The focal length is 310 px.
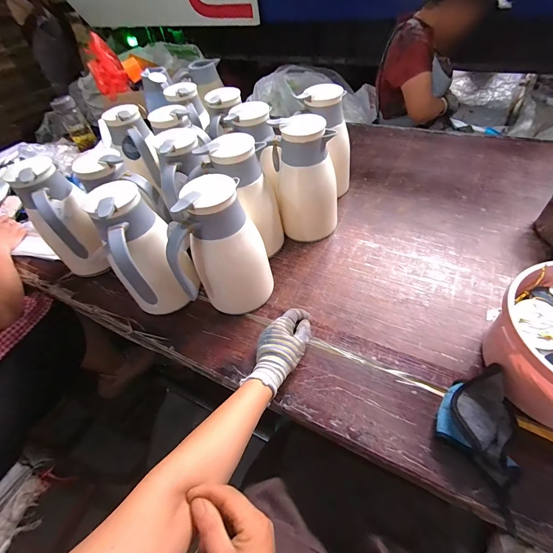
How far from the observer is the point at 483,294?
1.927 ft

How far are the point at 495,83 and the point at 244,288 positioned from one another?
225.5 centimetres

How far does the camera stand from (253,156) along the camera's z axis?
558 millimetres

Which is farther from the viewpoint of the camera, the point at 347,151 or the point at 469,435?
the point at 347,151

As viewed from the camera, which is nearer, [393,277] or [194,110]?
[393,277]

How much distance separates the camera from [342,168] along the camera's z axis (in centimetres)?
77.1

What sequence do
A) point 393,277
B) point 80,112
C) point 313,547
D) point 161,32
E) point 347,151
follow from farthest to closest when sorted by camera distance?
point 161,32
point 80,112
point 347,151
point 393,277
point 313,547

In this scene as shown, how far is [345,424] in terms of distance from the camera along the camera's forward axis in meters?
0.462

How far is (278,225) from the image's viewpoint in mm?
684

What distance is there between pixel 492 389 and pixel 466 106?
2.138m

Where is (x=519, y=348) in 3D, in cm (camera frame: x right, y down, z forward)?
(30.5, 9.0, 38.5)

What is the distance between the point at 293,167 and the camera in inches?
24.49

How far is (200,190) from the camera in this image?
46.6 cm

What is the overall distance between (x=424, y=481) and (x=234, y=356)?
336 mm

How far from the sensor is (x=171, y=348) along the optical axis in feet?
1.888

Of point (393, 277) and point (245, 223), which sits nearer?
point (245, 223)

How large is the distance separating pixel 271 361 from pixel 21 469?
2.129 feet

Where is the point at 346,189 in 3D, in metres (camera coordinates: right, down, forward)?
(0.186, -0.233, 0.821)

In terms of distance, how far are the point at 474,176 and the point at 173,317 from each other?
32.96 inches

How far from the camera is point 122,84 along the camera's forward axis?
1.148 m

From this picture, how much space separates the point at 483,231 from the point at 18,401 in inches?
41.57

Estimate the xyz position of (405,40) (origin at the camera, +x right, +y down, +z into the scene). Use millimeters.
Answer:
(462, -843, 1097)

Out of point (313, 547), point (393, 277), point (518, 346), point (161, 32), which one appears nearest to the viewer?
point (518, 346)
